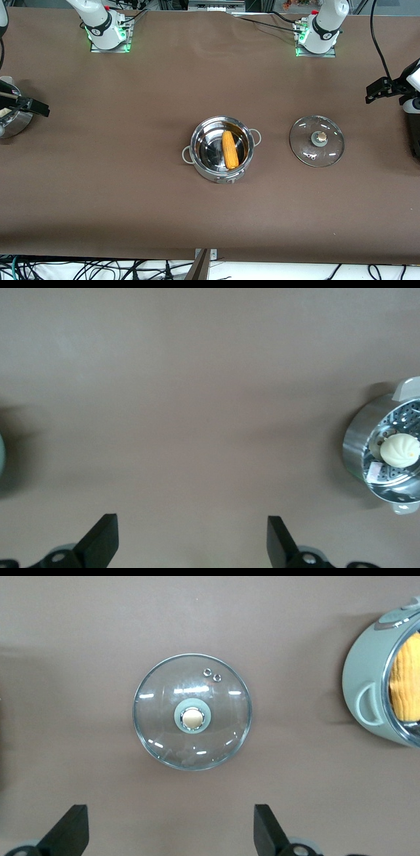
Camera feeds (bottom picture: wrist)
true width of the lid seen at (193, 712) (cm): 24
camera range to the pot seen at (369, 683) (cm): 45
